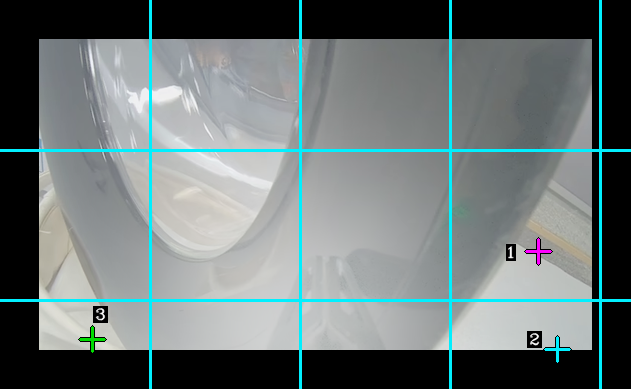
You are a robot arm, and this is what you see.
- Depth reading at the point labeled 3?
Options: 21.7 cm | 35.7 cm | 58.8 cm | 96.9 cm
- 35.7 cm
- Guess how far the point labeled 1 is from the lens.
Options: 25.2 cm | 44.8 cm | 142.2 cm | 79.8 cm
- 142.2 cm
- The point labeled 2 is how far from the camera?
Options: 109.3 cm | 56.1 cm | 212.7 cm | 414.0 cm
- 109.3 cm
